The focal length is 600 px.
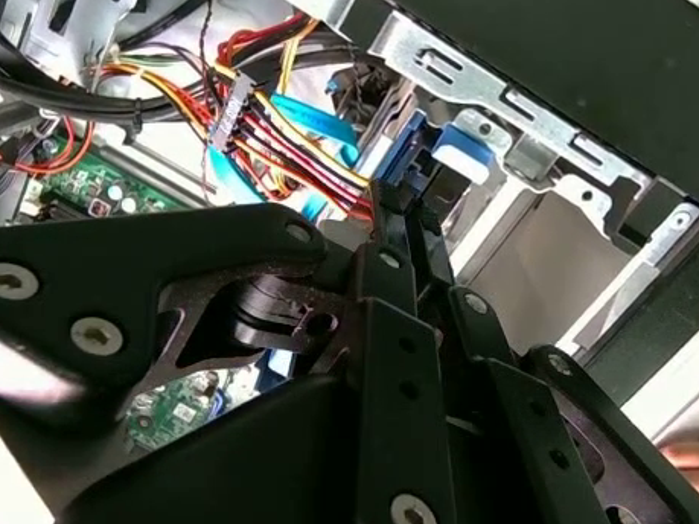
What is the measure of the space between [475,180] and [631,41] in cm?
5.2

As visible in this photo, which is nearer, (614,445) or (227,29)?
(614,445)

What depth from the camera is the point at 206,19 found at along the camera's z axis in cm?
30.5

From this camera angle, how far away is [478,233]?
0.612ft

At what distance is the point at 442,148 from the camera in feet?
0.552

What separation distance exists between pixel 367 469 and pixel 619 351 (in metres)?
0.133

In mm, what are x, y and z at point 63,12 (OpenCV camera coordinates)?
(-125, -109, 261)

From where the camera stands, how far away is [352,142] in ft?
0.737

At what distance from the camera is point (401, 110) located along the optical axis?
206 millimetres

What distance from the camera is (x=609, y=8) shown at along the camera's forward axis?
140 millimetres

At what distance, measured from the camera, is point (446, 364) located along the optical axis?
0.115m

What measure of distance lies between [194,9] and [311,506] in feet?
0.965

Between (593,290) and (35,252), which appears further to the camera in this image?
(593,290)

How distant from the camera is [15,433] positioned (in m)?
0.068

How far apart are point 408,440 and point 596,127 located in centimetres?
10.9

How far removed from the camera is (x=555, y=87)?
14.8 centimetres

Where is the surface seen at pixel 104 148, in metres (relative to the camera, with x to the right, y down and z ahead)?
(-0.138, -0.064, 0.338)

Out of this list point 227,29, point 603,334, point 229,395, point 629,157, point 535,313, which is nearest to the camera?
point 629,157

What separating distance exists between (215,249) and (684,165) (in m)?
0.123

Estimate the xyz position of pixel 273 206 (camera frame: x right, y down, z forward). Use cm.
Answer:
(-1.4, -1.1, 11.4)

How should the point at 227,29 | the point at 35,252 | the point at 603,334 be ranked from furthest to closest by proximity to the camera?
1. the point at 227,29
2. the point at 603,334
3. the point at 35,252

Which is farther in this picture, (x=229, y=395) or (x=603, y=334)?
(x=229, y=395)

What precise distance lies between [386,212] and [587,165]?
5.7 cm
